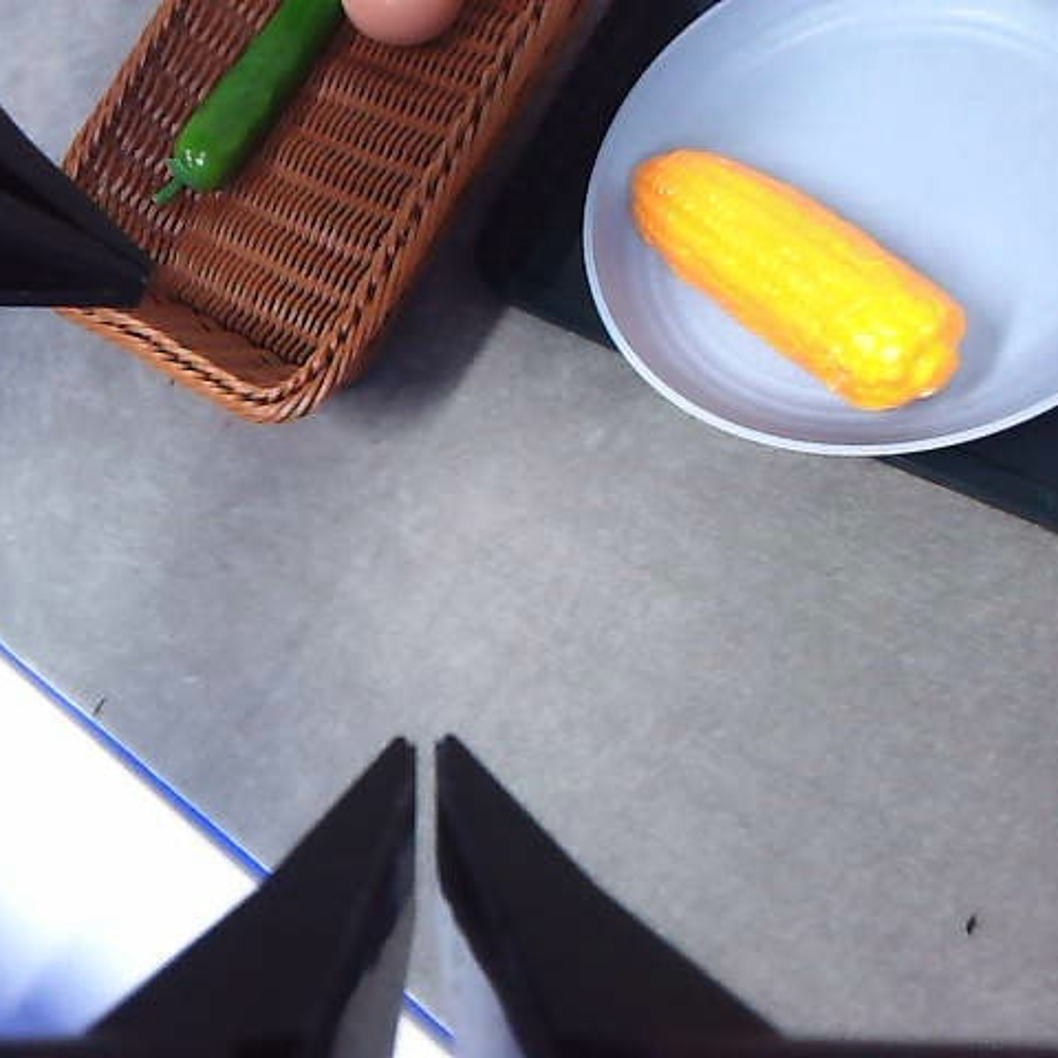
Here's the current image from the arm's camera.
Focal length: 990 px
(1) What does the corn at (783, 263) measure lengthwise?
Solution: In real life, the corn at (783, 263) is about 0.132m long.
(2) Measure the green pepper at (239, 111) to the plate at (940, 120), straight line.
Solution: From the green pepper at (239, 111) to the plate at (940, 120) it is 0.292m.
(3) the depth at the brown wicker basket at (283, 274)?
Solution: From the viewpoint of this photo, the brown wicker basket at (283, 274) is 0.457m away.
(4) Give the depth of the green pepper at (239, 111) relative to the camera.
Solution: The green pepper at (239, 111) lies at roughly 0.459m from the camera.
